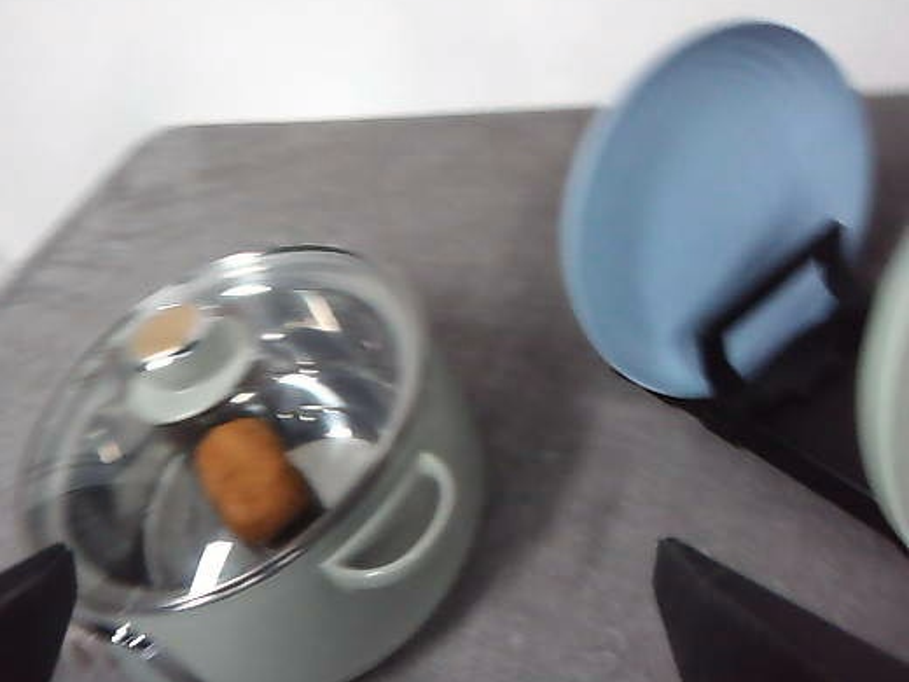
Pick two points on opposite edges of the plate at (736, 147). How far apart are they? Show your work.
True span ≈ 19.7 cm
Edges: (582, 325), (840, 76)
Span in pixels = sqrt((840 - 582)^2 + (325 - 76)^2) = 359 px
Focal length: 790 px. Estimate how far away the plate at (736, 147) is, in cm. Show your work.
Distance = focal length * true span / span in pixels = 790 * 19.7 / 359 = 43.4 cm
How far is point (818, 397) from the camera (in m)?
0.44
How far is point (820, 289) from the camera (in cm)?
45.9
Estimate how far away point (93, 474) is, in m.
0.47
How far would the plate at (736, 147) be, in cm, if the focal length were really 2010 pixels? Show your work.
Distance = focal length * true span / span in pixels = 2010 * 19.7 / 359 = 110.3 cm
